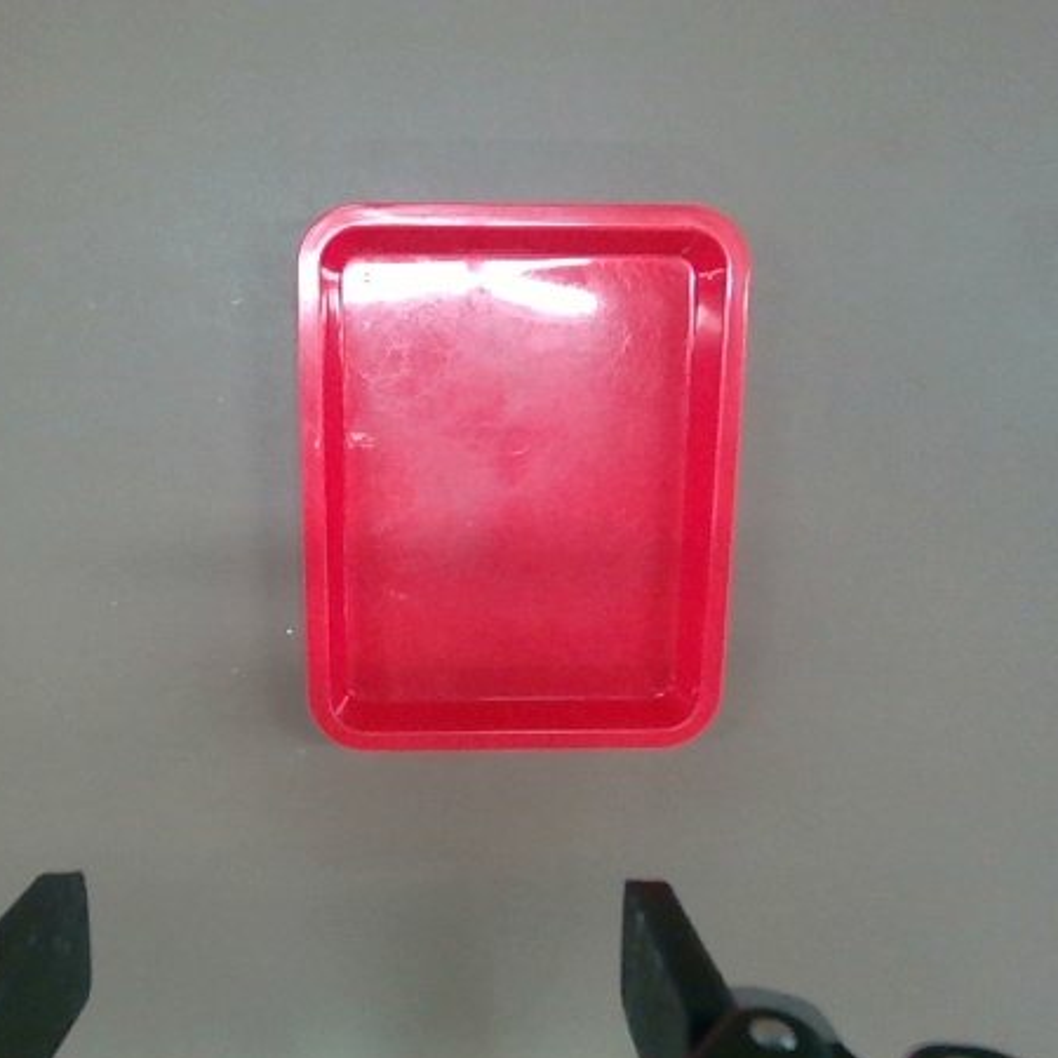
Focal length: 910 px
### Can you estimate how wide the tray actually is, in centimeters?
26.7 centimeters.

### What is the distance between the camera and the tray, in centimeters?
55.0 centimeters.

